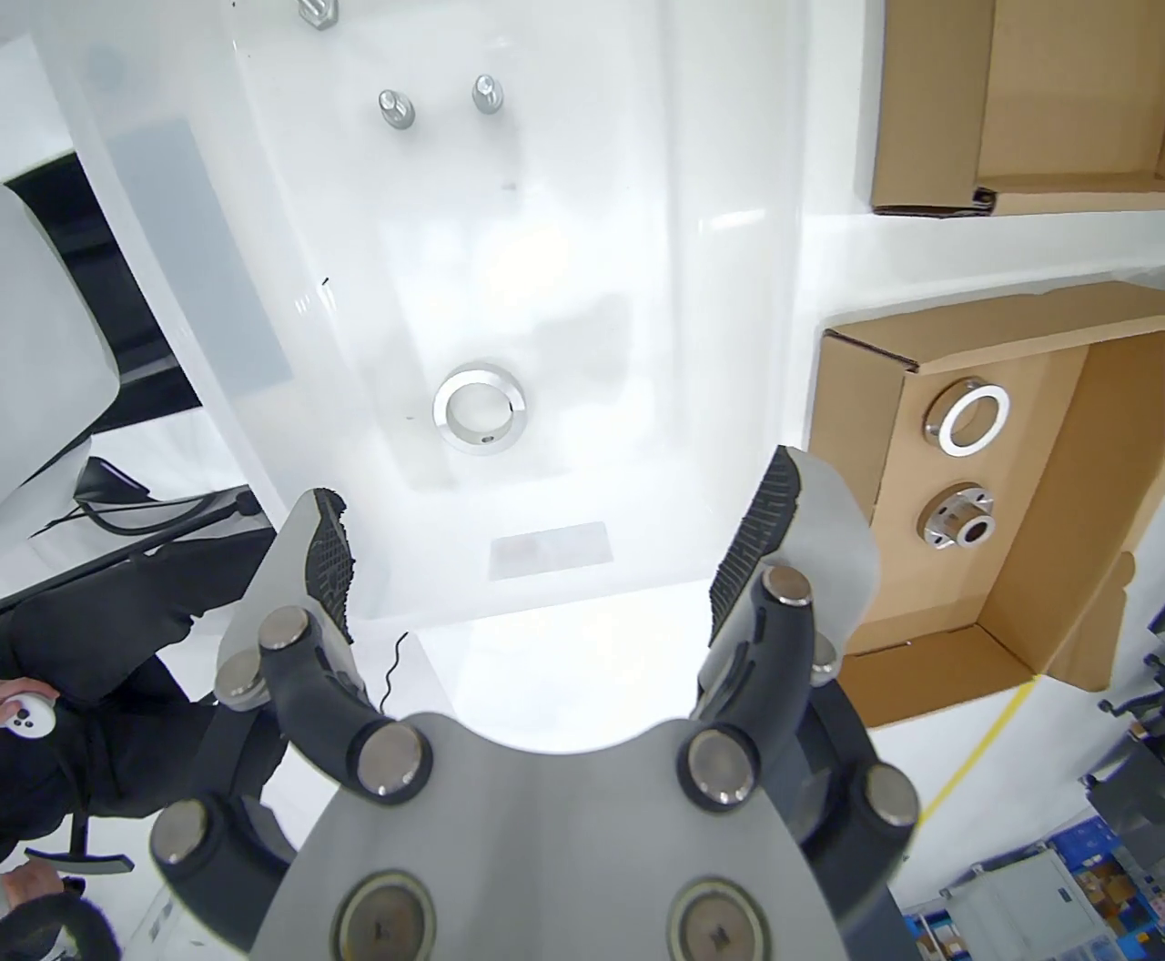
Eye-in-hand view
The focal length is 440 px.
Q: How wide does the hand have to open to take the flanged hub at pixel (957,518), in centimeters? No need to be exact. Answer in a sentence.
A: In reality, the flanged hub at pixel (957,518) is 5 cm wide.
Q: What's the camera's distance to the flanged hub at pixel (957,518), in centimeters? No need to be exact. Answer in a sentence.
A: From the look of it, the flanged hub at pixel (957,518) is 30 cm from the camera.
